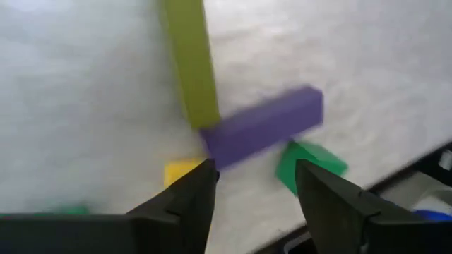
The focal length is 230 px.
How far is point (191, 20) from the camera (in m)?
0.088
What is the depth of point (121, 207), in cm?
14.3
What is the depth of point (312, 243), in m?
0.210
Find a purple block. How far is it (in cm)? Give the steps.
Location: (265, 124)
Edge pixels: (257, 105), (274, 142)
Span in the image = sqrt((274 - 257)^2 + (142 - 105)^2) = 41 px
Real span: about 2.6 cm
Distance = focal length * real span / span in the image = 230 * 2.6 / 41 = 14.6 cm
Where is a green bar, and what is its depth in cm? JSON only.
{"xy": [182, 17], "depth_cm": 8.6}
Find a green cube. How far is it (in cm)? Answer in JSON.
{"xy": [304, 150], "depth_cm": 16.2}
